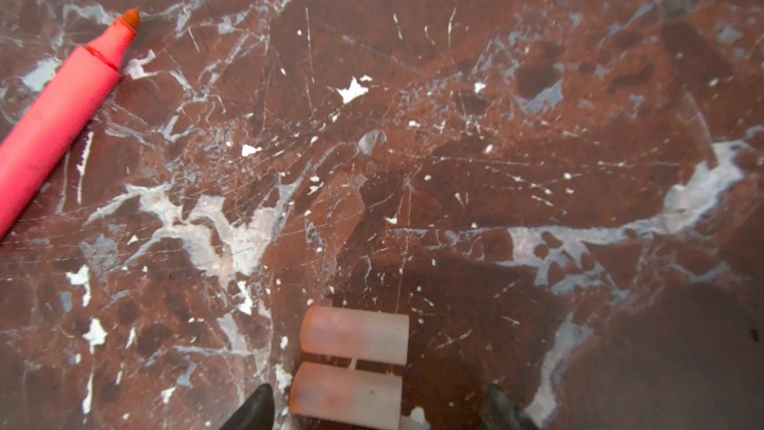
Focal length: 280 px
[request] lateral delta fingertips to the red-pink pen
[1] right: 14.1 cm
[2] left: 14.1 cm
[reply] 2
[request] Along the gripper's axis, how far is the red-pink pen ahead of the jaws?
[1] 3.7 cm
[2] 6.5 cm
[reply] 2
